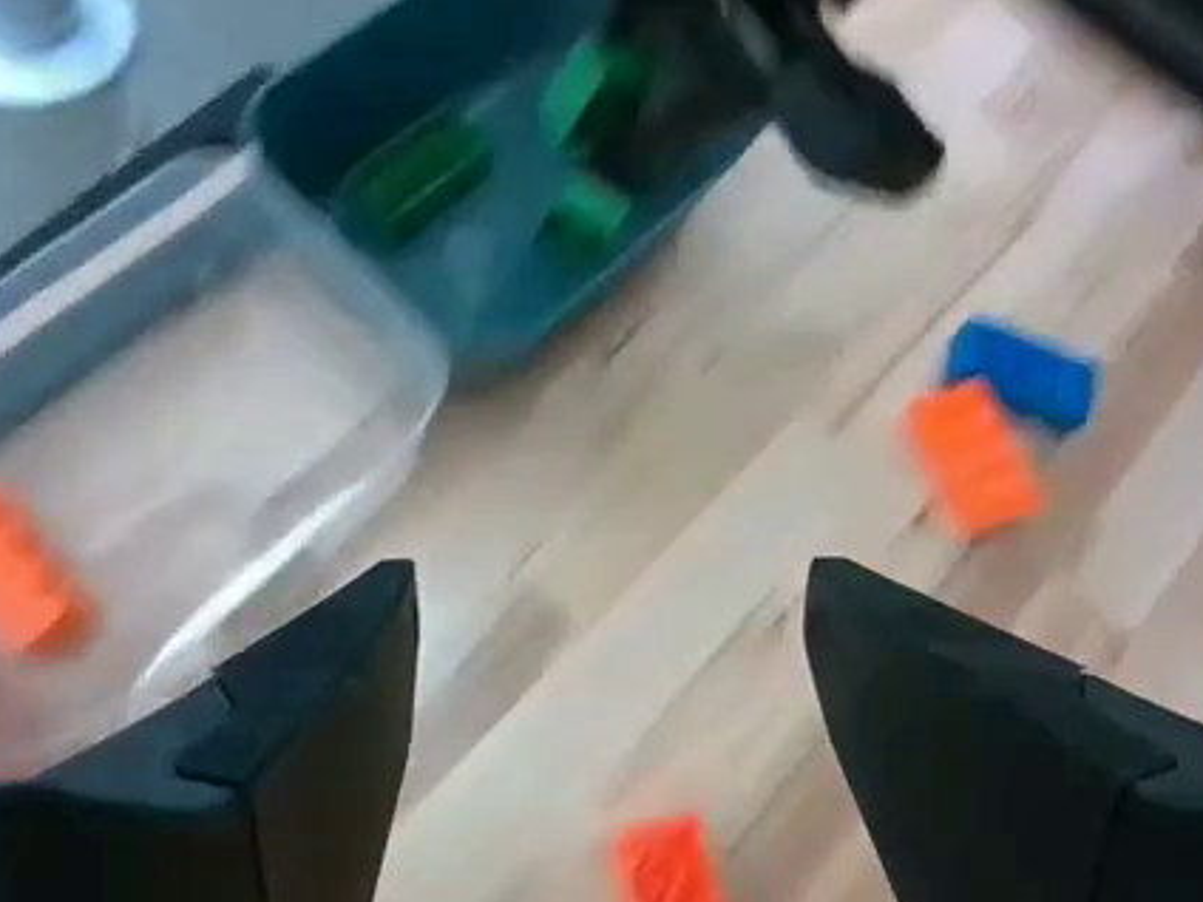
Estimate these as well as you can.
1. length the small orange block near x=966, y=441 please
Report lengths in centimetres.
6.6 centimetres
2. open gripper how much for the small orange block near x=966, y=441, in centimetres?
4.2 centimetres
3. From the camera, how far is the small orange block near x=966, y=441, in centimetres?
41.3 centimetres
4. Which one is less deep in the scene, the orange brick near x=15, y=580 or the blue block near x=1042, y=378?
the orange brick
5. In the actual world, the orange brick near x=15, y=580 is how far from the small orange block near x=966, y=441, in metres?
0.395 metres
